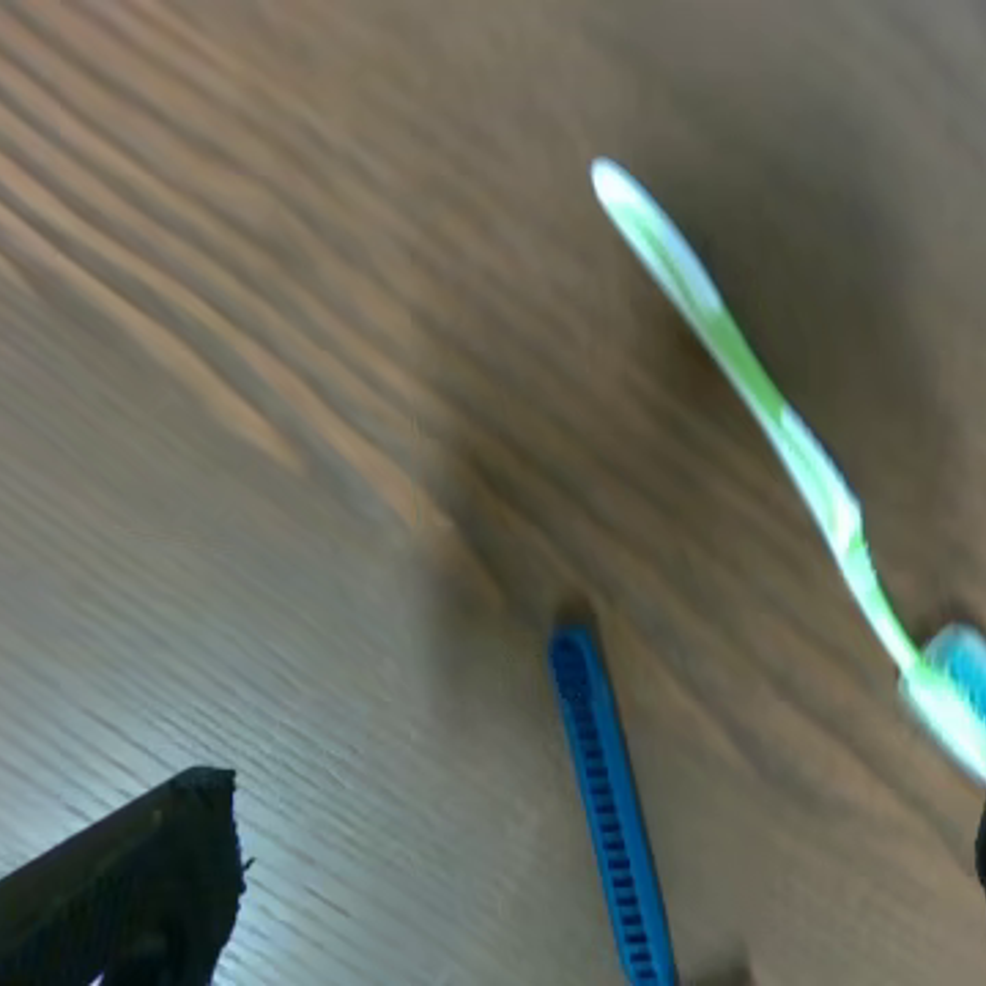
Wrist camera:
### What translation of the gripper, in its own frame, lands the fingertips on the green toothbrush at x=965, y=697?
0.101 m right; 0.083 m down; 0.121 m forward.

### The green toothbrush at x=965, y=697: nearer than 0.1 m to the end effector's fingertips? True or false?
False.

